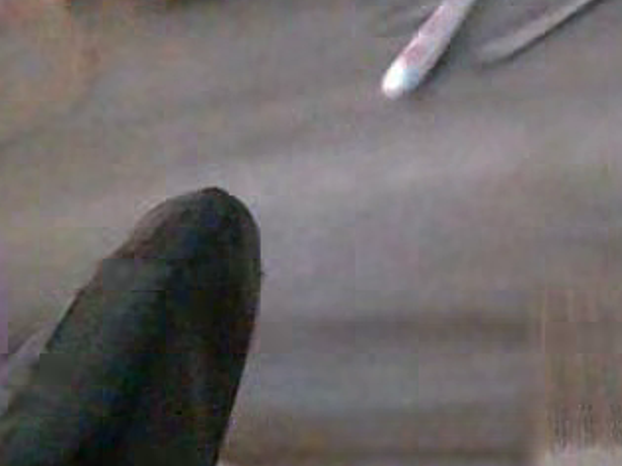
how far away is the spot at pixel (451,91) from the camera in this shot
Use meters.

Approximately 0.272 meters

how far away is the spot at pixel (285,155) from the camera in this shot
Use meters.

Approximately 0.280 meters

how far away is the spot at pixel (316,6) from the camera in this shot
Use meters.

Approximately 0.352 meters

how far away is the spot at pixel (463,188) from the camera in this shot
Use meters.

Approximately 0.234 meters

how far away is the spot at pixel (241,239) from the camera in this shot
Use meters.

Approximately 0.098 meters

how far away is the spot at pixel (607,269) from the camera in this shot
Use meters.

Approximately 0.193 meters

